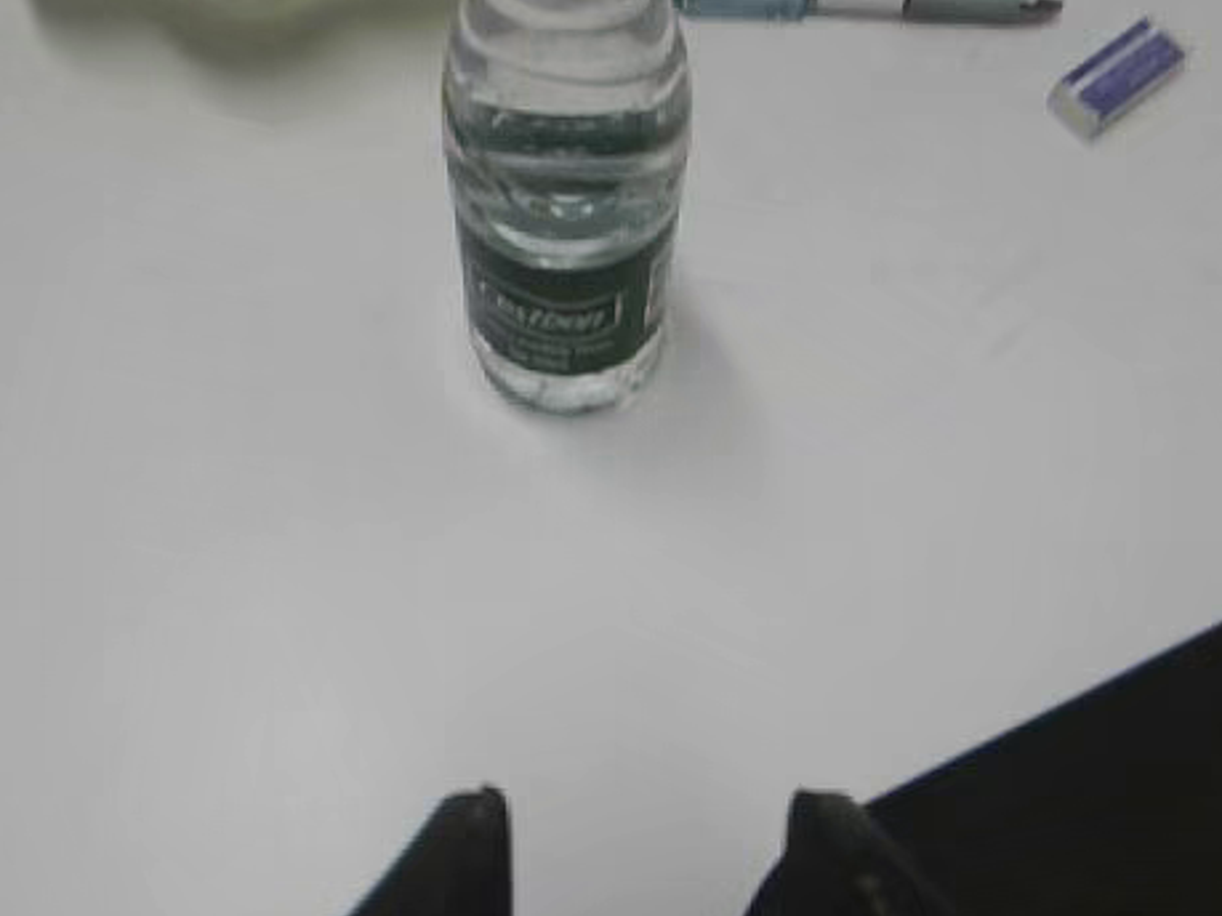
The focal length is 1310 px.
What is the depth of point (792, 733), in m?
0.36
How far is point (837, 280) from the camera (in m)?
0.41
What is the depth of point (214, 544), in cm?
37.1
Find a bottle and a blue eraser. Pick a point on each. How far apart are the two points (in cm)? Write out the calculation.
Bottle: at (565, 70), depth ≈ 27.4 cm
Blue eraser: at (1143, 57), depth ≈ 43.6 cm
Gap in the image plane ≈ 19.4 cm
Depth gap = 43.6 - 27.4 = 16.2 cm
Total distance = √(gap in the image plane² + depth gap²) = √(19.4² + 16.2²) = 25.3 cm
